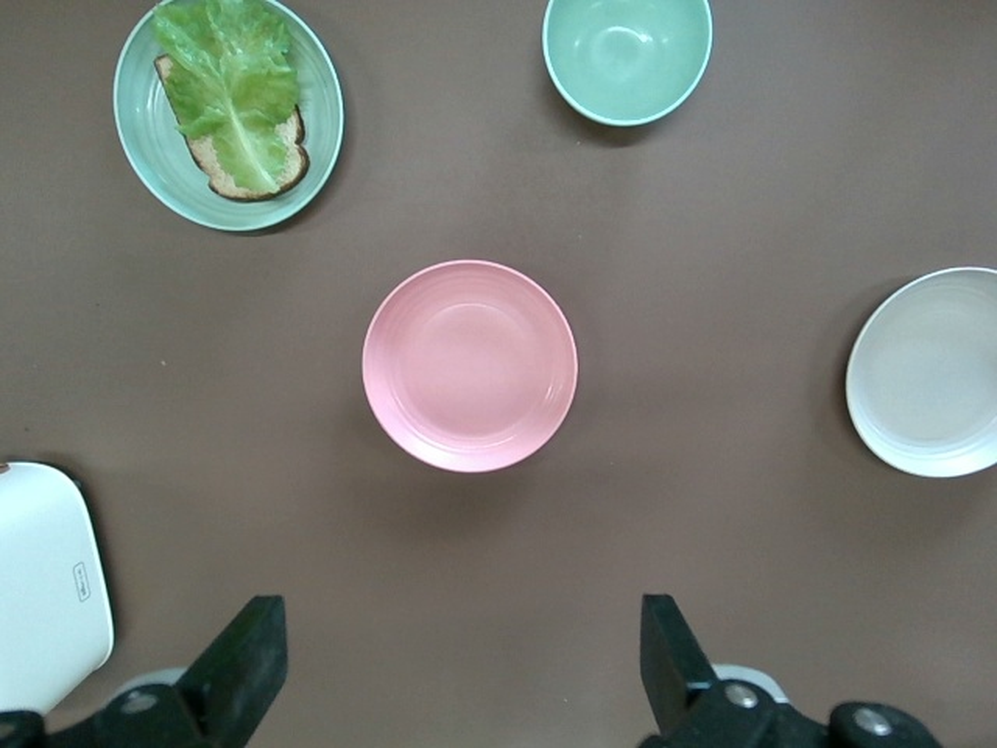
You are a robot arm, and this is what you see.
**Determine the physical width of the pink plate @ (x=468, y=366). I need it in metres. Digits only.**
0.200

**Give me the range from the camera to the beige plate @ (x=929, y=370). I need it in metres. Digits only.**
0.563

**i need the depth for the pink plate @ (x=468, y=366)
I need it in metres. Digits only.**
0.578

